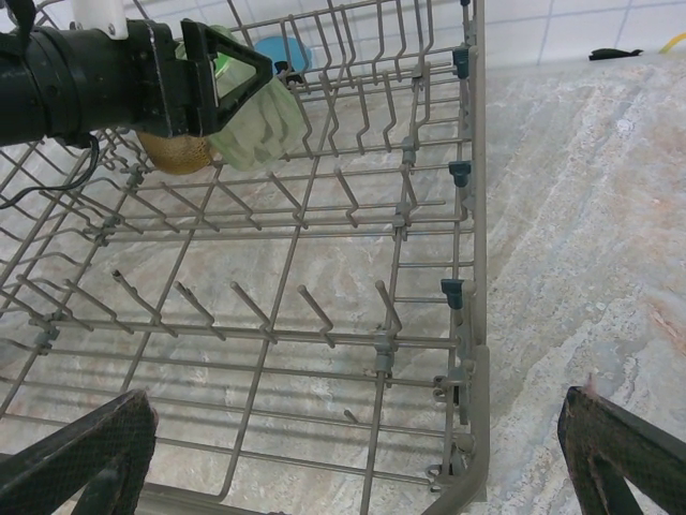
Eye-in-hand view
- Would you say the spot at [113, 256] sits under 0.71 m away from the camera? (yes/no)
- Yes.
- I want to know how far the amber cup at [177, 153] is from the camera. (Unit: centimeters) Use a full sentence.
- From where the picture was taken, the amber cup at [177, 153] is about 37.9 cm away.
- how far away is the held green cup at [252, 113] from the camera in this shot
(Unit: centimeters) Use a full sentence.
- The range from the camera to the held green cup at [252, 113] is 32.4 cm.
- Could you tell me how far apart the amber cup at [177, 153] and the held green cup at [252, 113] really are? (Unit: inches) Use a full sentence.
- Measured point to point, the amber cup at [177, 153] and the held green cup at [252, 113] are 3.9 in apart.
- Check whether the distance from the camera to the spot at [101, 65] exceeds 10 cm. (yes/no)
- Yes.
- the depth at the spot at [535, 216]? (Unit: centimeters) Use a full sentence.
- The estimated depth of the spot at [535, 216] from the camera is 34.6 cm.
